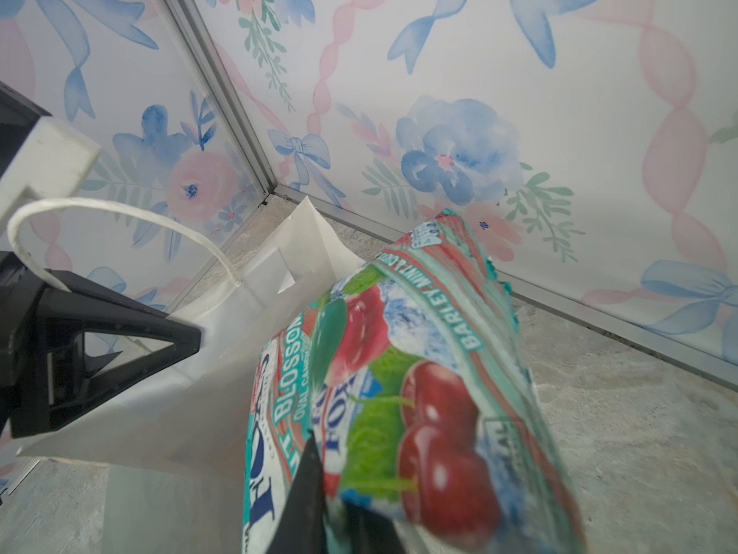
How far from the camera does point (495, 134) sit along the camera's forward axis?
34.1 cm

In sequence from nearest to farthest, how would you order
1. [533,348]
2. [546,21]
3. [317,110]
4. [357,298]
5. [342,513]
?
[342,513], [357,298], [546,21], [533,348], [317,110]

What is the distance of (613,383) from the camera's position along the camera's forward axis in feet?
1.237

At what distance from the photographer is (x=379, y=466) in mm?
70

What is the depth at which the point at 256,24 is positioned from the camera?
395 mm

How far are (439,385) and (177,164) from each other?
58.5 centimetres

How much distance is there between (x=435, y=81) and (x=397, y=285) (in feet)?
0.991

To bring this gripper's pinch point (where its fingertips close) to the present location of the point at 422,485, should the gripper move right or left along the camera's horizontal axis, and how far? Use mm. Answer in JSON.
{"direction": "right", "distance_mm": 22}

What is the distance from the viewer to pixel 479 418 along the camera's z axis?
75 millimetres

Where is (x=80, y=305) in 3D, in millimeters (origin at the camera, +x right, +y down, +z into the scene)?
(-144, 13, 140)

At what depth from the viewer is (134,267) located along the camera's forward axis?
1.639 feet

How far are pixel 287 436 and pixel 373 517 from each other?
5.0cm

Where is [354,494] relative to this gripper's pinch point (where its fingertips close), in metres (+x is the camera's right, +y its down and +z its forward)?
(0.008, -0.006, -0.026)

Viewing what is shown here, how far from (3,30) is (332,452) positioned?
0.528 m

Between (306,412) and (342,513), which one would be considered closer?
(342,513)

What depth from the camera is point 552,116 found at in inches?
11.92

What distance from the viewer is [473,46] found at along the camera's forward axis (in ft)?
0.963

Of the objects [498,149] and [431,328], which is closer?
[431,328]

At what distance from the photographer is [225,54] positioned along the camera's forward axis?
0.463m

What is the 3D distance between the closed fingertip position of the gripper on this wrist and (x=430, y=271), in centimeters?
6.4

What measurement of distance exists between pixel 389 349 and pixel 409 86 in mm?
342

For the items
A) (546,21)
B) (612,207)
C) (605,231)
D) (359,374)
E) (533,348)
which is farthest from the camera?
(533,348)

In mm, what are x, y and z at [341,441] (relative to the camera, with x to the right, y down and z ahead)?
(-7, 39, 78)

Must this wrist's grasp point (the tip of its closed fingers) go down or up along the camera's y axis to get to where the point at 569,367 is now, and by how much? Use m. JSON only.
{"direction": "down", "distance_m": 0.049}

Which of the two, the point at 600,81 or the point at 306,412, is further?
the point at 600,81

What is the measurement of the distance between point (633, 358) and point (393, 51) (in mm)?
417

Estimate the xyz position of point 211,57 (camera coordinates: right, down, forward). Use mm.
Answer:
(-249, -322, 465)
